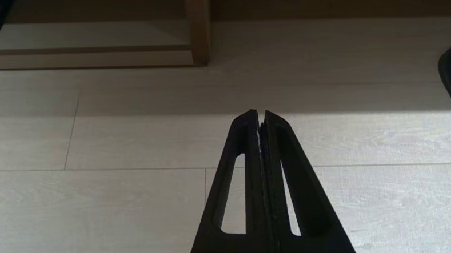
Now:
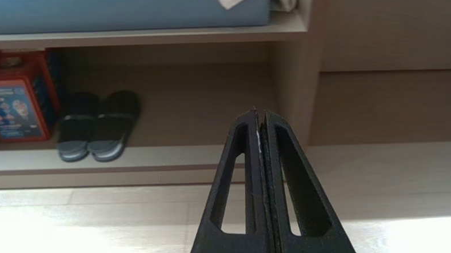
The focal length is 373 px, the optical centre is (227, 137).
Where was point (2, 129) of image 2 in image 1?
out of view
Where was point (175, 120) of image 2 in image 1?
out of view
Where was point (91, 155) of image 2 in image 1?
out of view
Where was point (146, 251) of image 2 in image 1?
[27, 146]
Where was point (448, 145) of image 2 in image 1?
[398, 23]
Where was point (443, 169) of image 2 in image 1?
[383, 54]
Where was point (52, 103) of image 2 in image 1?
out of view
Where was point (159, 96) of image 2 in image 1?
out of view
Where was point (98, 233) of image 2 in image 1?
out of view
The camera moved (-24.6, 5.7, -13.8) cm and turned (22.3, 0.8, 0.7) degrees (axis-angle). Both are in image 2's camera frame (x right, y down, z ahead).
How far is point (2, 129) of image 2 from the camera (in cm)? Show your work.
In image 1: out of view, so can't triangulate
Depth ≈ 97.6 cm
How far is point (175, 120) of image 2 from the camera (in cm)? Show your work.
In image 1: out of view, so can't triangulate
Depth ≈ 107.7 cm
